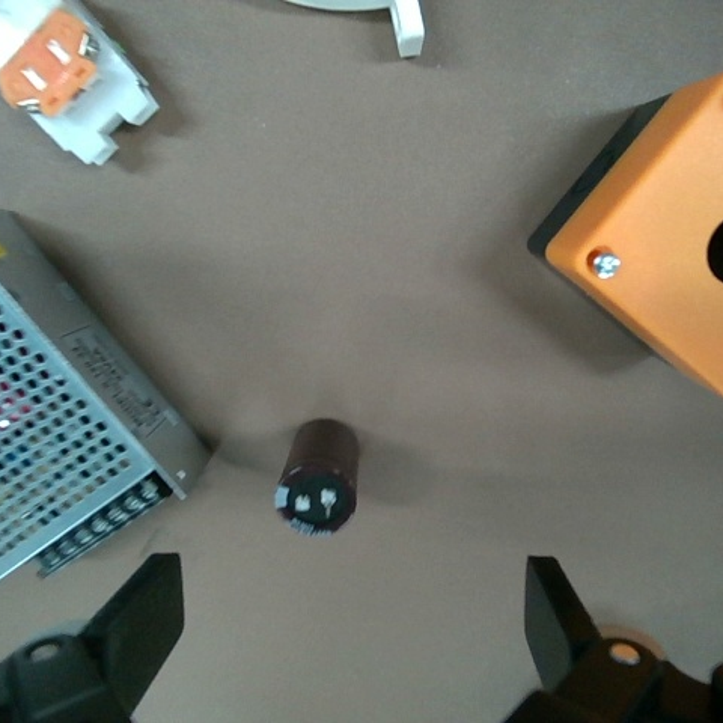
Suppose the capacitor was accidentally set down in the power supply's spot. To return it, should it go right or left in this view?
right
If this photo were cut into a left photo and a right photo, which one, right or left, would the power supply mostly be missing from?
right
